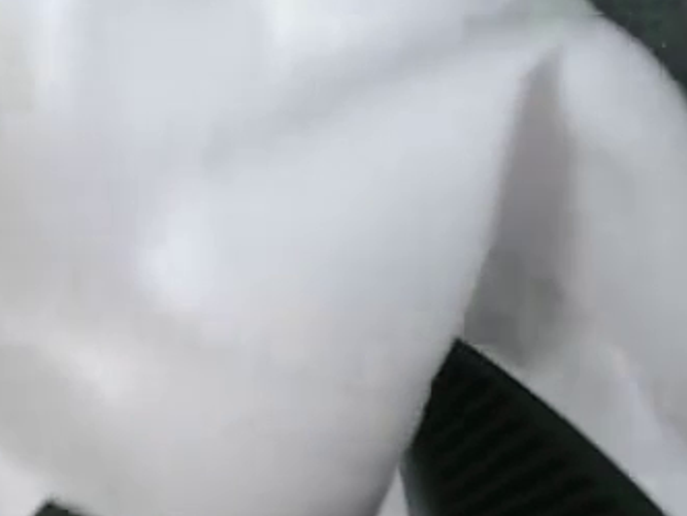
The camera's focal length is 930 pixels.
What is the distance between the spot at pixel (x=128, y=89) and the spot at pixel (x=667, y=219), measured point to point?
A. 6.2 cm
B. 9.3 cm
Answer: A
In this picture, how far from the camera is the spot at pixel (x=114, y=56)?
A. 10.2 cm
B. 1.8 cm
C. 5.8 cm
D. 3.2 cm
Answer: A
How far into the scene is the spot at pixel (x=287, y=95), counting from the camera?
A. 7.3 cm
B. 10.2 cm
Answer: B
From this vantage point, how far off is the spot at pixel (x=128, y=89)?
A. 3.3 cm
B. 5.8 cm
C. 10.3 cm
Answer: C
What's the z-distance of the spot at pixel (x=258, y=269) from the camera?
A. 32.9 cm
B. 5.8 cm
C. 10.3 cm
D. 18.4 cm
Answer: C
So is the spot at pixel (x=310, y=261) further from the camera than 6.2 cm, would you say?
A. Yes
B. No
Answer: A
